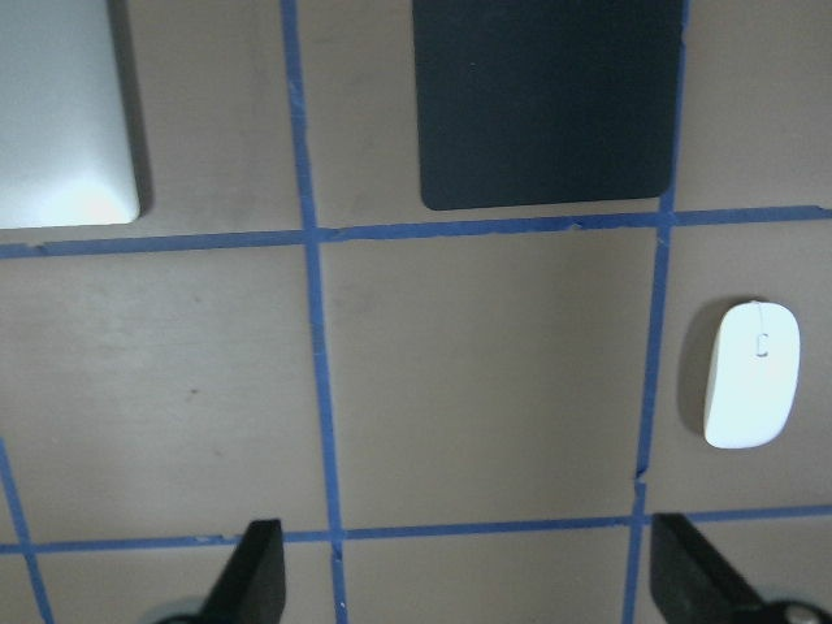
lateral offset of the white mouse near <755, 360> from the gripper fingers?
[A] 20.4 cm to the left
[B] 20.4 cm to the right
B
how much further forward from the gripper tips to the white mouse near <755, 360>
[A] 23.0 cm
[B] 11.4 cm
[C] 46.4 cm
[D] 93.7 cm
A
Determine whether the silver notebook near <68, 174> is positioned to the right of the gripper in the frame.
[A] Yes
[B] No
B
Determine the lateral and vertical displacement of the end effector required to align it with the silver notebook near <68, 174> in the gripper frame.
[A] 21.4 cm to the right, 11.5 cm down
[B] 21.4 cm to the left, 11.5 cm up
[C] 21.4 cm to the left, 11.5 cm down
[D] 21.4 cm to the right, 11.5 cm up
B
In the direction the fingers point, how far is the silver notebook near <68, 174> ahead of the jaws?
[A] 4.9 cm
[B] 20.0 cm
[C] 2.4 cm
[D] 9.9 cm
B
